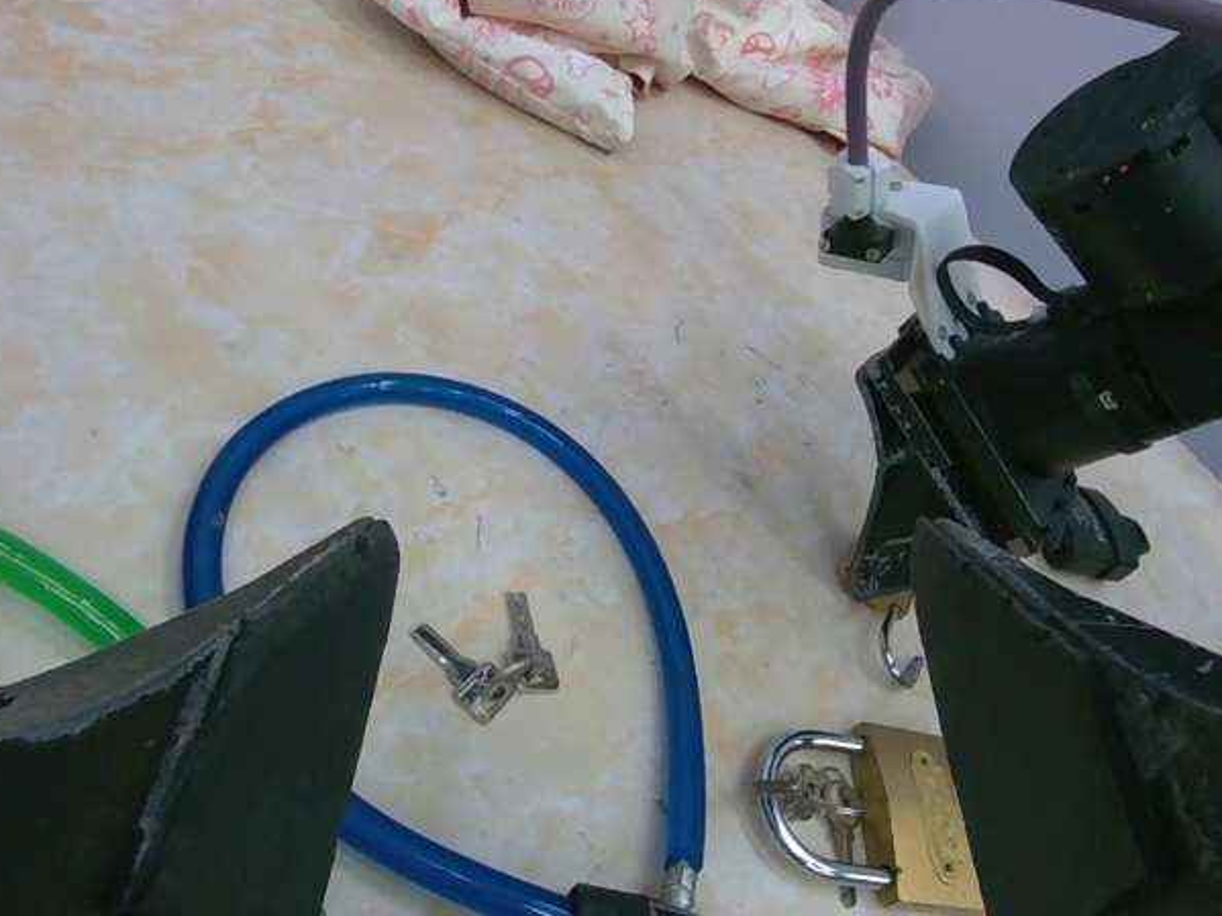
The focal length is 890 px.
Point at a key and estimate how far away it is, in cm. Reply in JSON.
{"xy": [539, 680], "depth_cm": 31.0}
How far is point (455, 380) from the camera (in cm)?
37.6
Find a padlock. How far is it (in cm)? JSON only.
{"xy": [917, 870], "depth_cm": 31.4}
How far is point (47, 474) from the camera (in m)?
0.280
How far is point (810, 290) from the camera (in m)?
0.581
